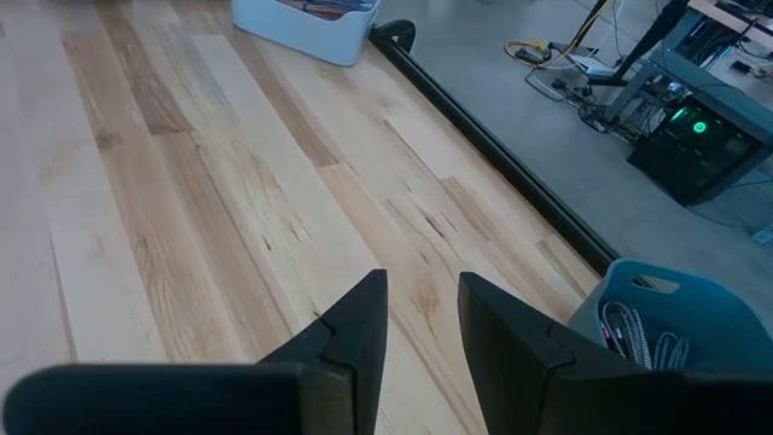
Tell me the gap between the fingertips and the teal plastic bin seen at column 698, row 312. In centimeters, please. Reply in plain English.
My estimate: 38.0 cm.
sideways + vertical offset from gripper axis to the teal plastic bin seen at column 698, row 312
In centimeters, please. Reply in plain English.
It's 27.6 cm to the right and 15.1 cm down in the gripper's frame.
